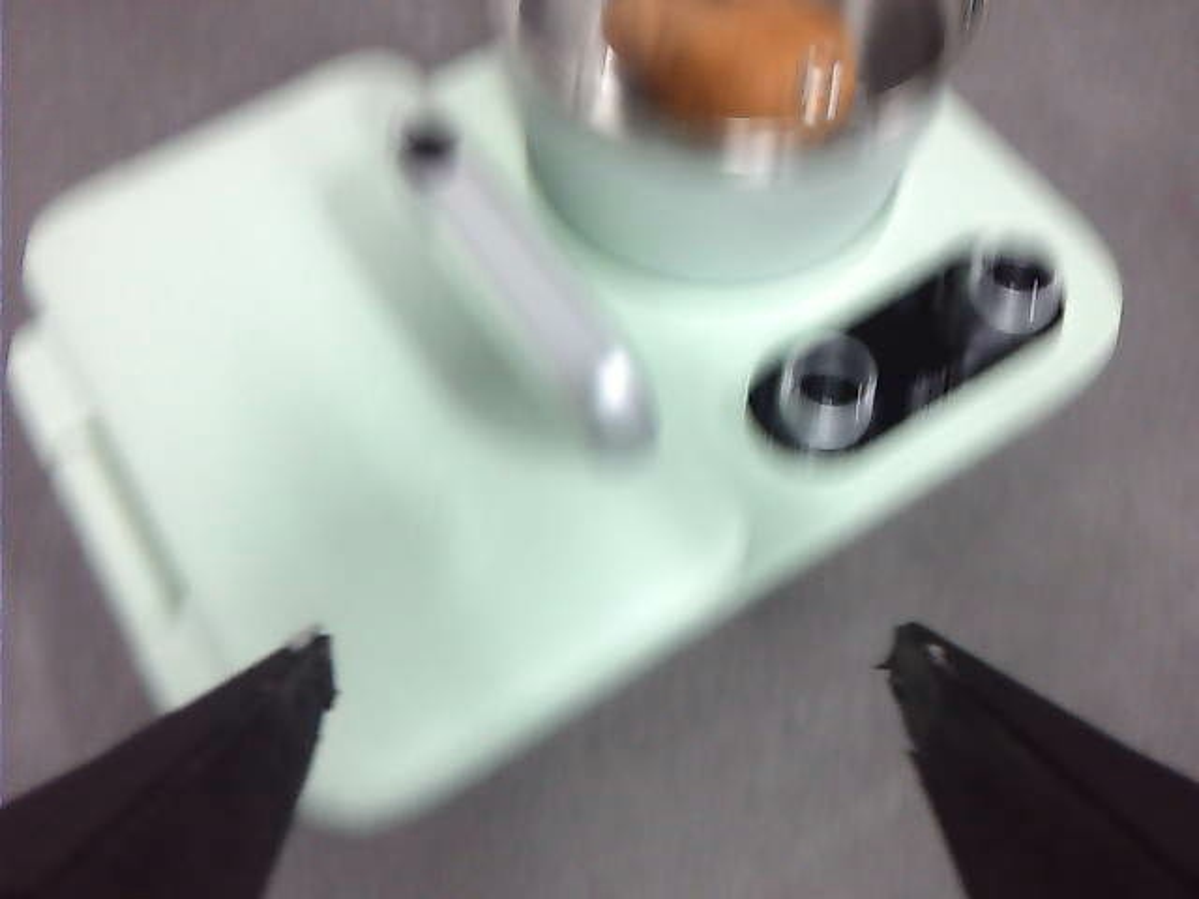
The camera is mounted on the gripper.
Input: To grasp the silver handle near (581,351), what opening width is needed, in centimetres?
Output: 2.2 centimetres
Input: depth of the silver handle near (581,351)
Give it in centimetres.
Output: 24.2 centimetres
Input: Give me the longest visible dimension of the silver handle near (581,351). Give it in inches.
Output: 5.1 inches
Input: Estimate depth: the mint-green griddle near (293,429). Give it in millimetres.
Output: 281 millimetres
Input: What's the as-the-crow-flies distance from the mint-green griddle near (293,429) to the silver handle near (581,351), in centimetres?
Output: 10.6 centimetres
